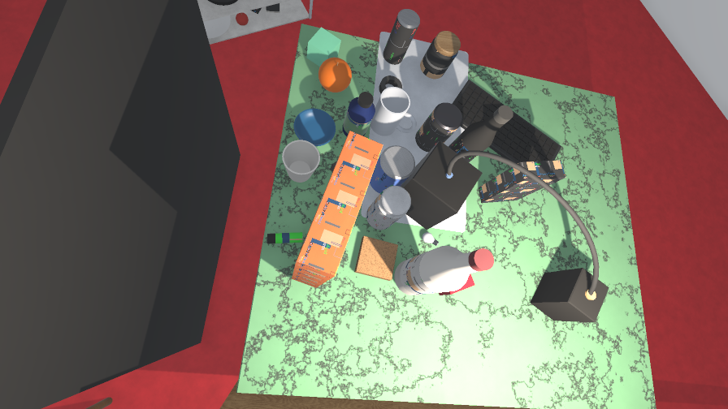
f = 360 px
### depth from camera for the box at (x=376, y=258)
approx. 0.752 m

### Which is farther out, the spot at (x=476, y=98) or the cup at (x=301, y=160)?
the spot at (x=476, y=98)

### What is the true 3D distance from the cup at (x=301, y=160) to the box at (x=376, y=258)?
approx. 0.270 m

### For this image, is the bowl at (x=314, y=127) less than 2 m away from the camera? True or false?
true

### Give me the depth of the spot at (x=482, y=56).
approx. 2.243 m

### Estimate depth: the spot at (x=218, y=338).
approx. 1.512 m

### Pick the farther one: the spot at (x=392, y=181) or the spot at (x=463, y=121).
the spot at (x=463, y=121)

